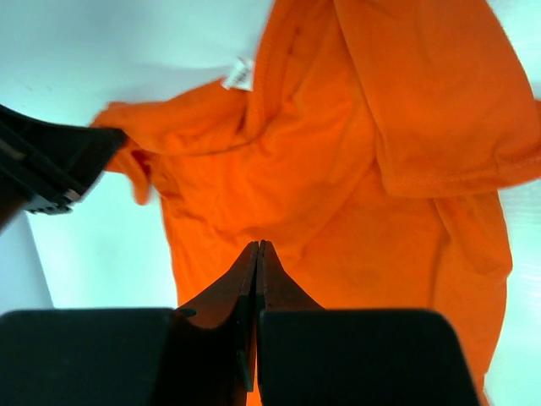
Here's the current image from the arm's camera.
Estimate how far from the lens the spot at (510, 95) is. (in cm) Roughly 20.9 centimeters.
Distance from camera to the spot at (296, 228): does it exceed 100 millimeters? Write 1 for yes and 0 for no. 1
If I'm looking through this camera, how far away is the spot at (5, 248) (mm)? Close to 637 millimeters.
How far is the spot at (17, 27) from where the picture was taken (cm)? 49.8 centimeters from the camera.
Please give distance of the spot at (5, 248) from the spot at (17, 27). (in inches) About 15.7 inches.
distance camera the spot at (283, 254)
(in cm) 35.9 centimeters, roughly.
